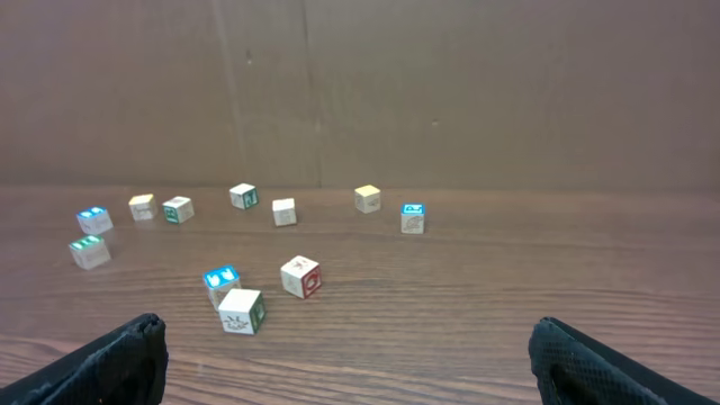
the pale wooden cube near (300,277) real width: 1.8 inches
